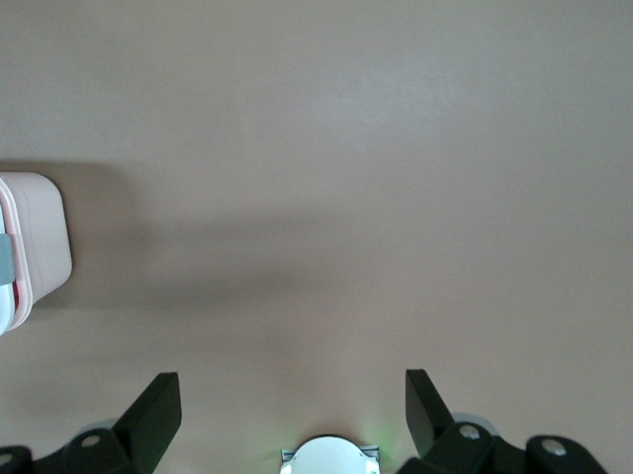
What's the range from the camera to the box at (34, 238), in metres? 0.536
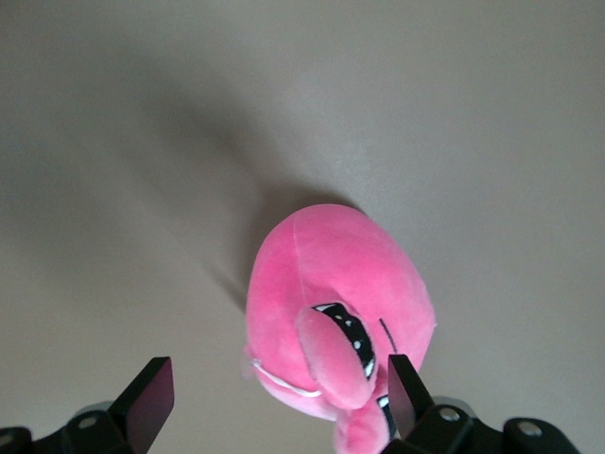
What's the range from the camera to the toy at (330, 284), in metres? 0.246
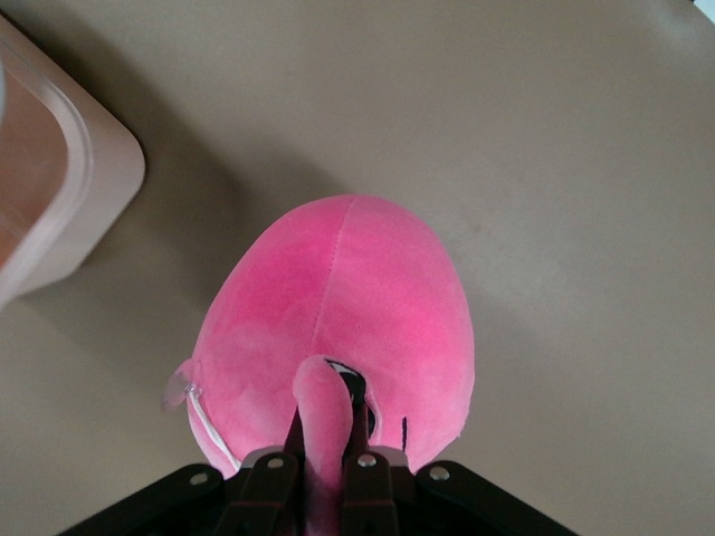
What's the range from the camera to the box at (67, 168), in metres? 0.313
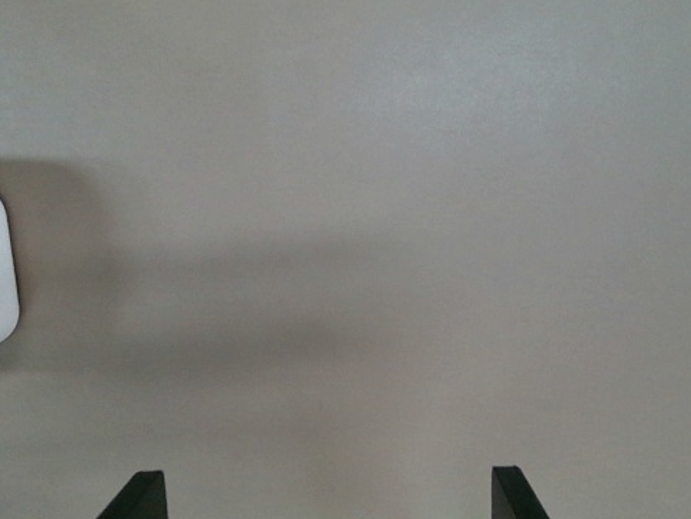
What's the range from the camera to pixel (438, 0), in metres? 0.570
